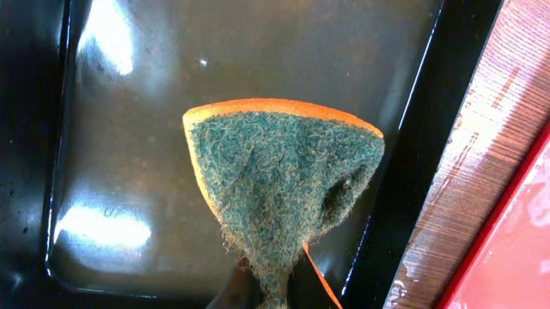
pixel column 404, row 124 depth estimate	16.3 cm
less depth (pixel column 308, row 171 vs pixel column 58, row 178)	Pixel column 308, row 171
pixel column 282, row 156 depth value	7.5 cm
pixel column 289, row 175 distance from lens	7.5 cm
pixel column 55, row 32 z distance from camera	12.0 cm
